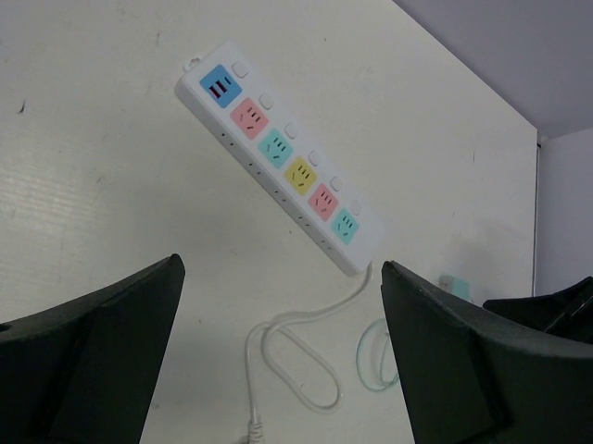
the white power strip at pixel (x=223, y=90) approach depth from fingertips - 25.3 cm.
left or right from the fingertips to the white power strip - Left.
